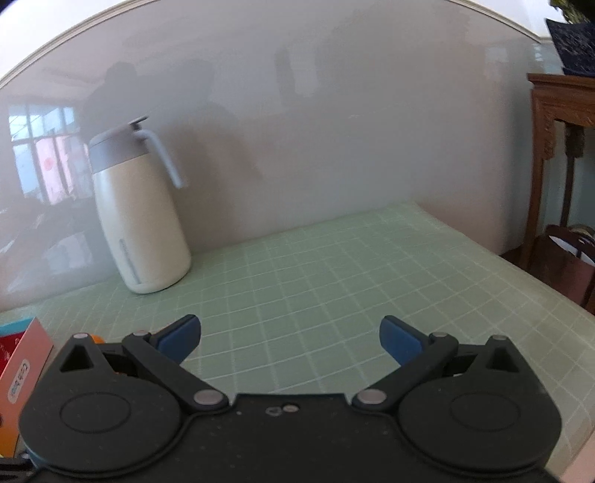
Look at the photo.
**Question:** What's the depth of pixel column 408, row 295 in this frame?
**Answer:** 0.292 m

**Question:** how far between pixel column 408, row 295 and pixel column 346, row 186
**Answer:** 0.292 m

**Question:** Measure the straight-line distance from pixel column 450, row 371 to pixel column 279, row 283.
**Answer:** 0.297 m

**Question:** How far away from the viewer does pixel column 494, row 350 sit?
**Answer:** 0.069 m

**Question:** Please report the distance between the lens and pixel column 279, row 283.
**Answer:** 0.365 m

